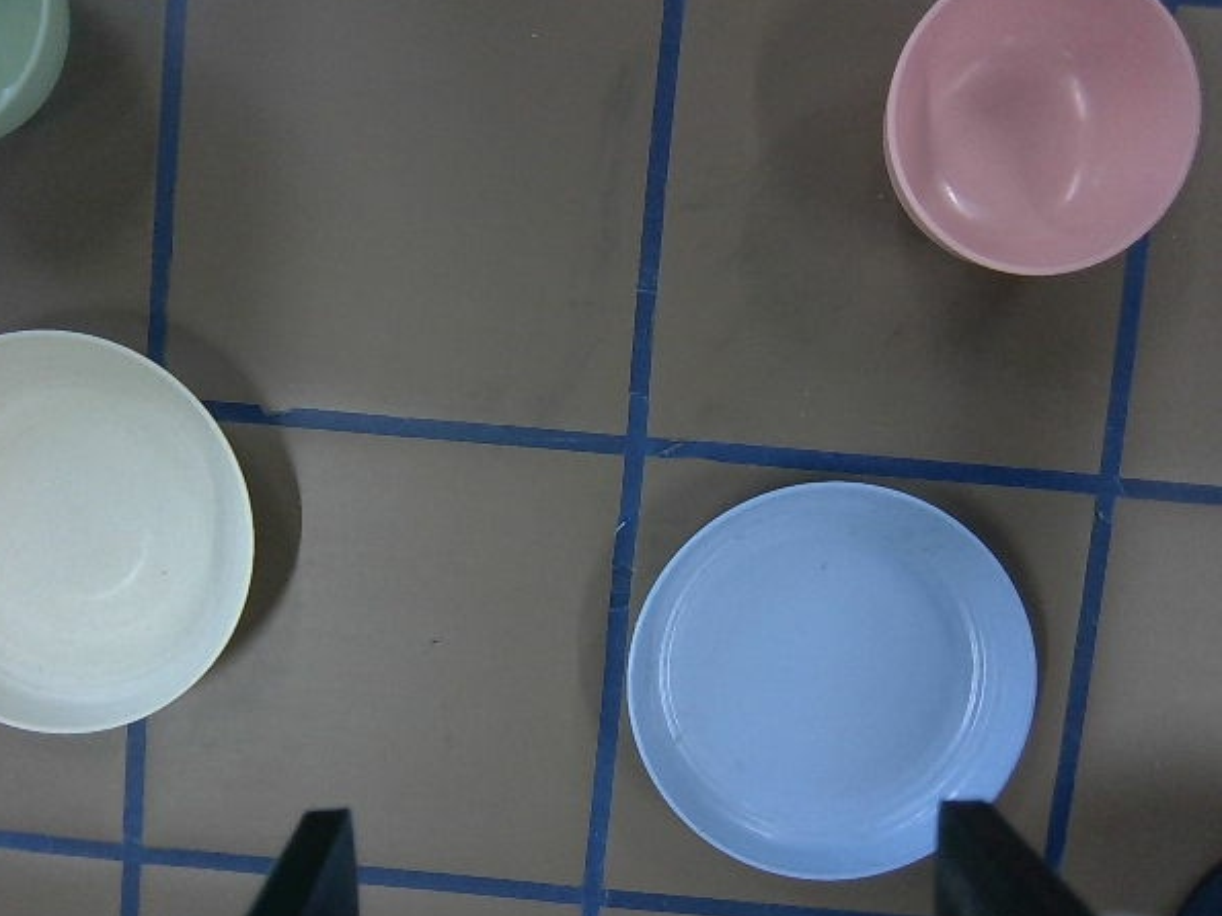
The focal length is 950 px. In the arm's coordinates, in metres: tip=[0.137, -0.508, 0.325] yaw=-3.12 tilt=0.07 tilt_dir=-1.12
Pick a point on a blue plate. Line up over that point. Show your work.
Blue plate: pixel (832, 680)
Going straight down, the gripper lands at: (614, 576)
Offset right in the picture ≈ 0.112 m
Offset up in the picture ≈ -0.055 m
Picture right, in the arm's axes = (cos(yaw), sin(yaw)) = (cos(-3.12), sin(-3.12)) = (-1.000, -0.022)
Picture up, in the arm's axes = (-sin(yaw), cos(yaw)) = (0.022, -1.000)
Move = offset right × picture right + offset up × picture up = 0.112 × (-1.000, -0.022) + (-0.055) × (0.022, -1.000) = (-0.113, 0.053) m
Target = tip + move = (0.137, -0.508) + (-0.113, 0.053) = (0.024, -0.455) m
Distance to move = √((-0.113)² + 0.053²) = 0.125 m
Lined up before the move (within 0.02 m)? 0.125 ≥ 0.02, so no
